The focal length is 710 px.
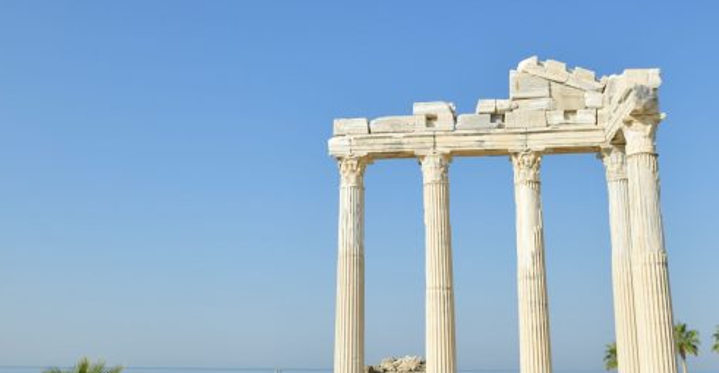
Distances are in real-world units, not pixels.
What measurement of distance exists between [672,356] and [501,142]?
29.3ft

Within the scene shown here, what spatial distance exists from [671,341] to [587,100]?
8.90m

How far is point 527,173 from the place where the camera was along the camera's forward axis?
24.6m

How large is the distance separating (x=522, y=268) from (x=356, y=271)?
18.4 feet

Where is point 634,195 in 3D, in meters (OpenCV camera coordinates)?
(8.13, 0.26, 21.00)

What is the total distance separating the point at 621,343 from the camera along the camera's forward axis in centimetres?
2362

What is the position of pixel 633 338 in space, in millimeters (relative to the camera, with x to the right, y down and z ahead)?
(9054, 5035, 23307)

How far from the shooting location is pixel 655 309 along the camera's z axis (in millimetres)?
20087

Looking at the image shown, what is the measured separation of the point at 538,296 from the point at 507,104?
22.5 ft

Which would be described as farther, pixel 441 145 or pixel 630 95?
pixel 441 145

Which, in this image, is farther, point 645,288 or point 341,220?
point 341,220

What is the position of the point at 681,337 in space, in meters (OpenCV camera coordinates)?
(26.60, 12.45, 58.23)

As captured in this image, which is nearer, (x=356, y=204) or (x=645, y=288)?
(x=645, y=288)

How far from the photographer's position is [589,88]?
82.1ft

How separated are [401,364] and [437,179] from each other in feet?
29.4

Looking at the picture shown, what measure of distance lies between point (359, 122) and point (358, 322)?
7.11 metres

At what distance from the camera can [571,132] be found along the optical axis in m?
24.7

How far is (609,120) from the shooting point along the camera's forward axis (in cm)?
2369

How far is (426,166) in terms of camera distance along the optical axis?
25056mm

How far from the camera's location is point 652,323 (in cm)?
2004

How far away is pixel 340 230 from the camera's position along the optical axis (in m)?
24.9
